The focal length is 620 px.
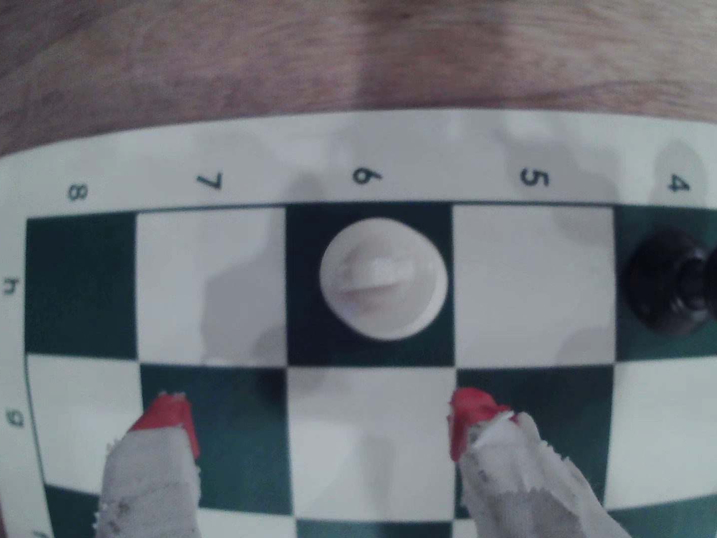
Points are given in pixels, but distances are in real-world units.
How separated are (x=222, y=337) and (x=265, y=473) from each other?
0.034m

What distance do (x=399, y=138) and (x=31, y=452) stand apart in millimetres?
131

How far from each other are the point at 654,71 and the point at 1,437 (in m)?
0.206

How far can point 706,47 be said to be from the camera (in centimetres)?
13.2

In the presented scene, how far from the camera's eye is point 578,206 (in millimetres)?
133

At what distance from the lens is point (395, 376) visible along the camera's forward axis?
0.135 m

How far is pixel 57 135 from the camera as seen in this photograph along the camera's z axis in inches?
5.71

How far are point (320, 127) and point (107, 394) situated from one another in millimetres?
84

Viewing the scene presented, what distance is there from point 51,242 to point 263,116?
0.216ft

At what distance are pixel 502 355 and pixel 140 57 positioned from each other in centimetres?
11.8

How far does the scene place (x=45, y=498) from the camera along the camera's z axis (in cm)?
14.2

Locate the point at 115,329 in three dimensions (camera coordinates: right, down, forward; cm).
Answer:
(-6.0, 1.5, 14.1)

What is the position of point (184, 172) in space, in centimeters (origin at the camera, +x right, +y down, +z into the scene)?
(-4.2, -2.3, 14.1)

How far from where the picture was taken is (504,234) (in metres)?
0.134

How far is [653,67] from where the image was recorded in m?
0.133

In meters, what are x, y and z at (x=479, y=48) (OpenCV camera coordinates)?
(0.028, -0.053, 0.137)

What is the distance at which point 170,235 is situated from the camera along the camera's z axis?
14.0 centimetres

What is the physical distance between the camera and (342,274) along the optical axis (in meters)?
0.127
